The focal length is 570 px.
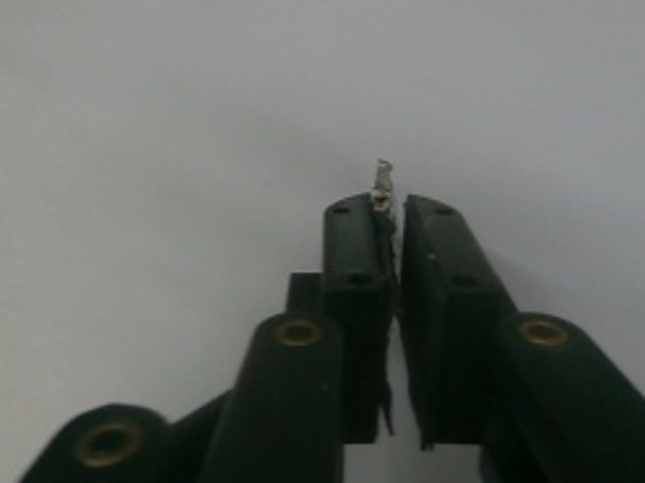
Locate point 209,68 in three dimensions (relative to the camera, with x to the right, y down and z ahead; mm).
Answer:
(-34, -53, 170)

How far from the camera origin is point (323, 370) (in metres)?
0.066

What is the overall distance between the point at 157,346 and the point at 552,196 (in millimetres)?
107

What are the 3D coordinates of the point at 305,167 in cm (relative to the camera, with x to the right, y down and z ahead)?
(-0.5, -2.0, 15.4)

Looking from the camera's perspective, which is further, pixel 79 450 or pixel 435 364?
pixel 435 364

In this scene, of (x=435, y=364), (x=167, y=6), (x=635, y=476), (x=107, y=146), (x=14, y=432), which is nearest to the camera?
(x=635, y=476)

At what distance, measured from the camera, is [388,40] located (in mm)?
171

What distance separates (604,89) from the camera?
0.524ft

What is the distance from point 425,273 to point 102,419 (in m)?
0.047

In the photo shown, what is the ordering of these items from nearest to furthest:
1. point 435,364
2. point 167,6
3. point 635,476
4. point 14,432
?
point 635,476 < point 435,364 < point 14,432 < point 167,6

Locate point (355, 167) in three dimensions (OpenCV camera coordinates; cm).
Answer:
(0.9, -2.0, 15.3)

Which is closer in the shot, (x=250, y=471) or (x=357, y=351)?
(x=250, y=471)

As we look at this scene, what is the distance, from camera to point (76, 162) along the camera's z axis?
0.158 meters

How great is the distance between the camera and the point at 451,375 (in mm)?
78

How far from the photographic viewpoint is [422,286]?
8.5cm

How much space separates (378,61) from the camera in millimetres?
168

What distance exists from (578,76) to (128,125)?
0.132 m

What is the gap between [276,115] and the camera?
0.162 meters

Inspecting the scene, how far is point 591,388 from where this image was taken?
0.062 metres

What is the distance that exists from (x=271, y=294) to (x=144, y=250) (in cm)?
3.6

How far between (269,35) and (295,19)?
0.010m

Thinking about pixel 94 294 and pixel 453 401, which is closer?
pixel 453 401

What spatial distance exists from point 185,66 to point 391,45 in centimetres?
6.3
